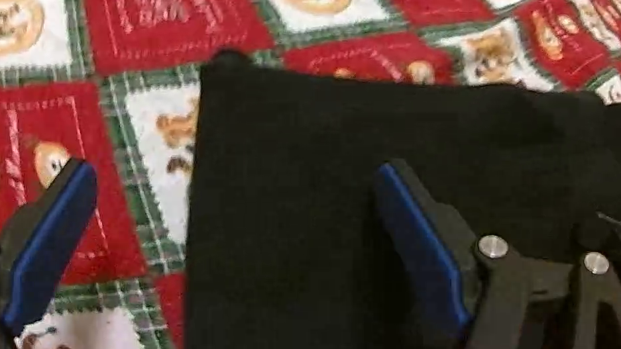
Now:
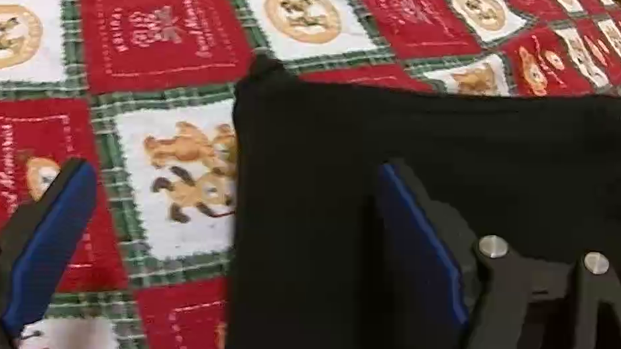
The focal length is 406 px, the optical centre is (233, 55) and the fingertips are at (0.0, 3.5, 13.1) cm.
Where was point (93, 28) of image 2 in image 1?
[98, 11]
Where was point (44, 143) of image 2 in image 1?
[51, 128]
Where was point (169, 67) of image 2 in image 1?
[178, 44]
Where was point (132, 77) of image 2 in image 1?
[140, 57]
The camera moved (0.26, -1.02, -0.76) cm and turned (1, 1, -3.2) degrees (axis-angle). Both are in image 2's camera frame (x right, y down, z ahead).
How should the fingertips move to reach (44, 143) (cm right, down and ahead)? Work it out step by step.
Match in image 1: (51, 128)
Lens distortion: too large to triangulate
Estimated depth ≈ 17.2 cm
Right of the camera ≈ -8.9 cm
Down from the camera ≈ 4.1 cm
Offset = (right, down, depth) - fingertips = (-8.9, 4.1, 17.2) - (0.0, 3.5, 13.1) = (-8.9, 0.6, 4.1) cm
Between the fingers? no
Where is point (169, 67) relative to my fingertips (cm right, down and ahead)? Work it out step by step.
Match in image 1: (178, 44)
Lens distortion: small
Corrected for the turn = (178, 44) rotated by (-1, -1, 3.2) degrees = (171, 48)
Shift in y = 48 - 67 = -19 px
Pixels from centre = 48 - 55 = -7 px
Depth = (focal length * move down - pixels from centre * move ahead) / shift = (406 * (-1.02) - (-7) * (-0.76)) / (-19) = (-414.12 - 5.32) / (-19) = -419.44 / (-19) = 22.1 cm
Right of the camera = (x - centre x) * depth / focal length = (169 - 233) * 22.1 / 406 = -3.5 cm
Down from the camera = (y - centre y) * depth / focal length = (67 - 55) * 22.1 / 406 = 0.7 cm
Offset = (right, down, depth) - fingertips = (-3.5, 0.7, 22.1) - (0.0, 3.5, 13.1) = (-3.5, -2.8, 9.0) cm
Between the fingers? no
